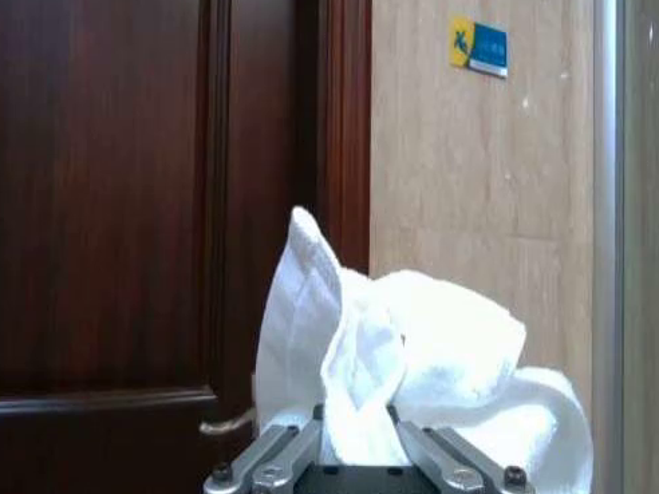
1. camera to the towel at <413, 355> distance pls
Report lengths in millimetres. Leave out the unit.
203
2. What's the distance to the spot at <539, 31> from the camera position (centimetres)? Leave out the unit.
82.1
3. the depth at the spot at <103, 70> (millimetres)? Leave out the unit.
614
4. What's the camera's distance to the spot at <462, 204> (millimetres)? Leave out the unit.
731
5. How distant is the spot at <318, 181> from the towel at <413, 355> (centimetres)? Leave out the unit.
46.9
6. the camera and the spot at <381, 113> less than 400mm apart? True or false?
False
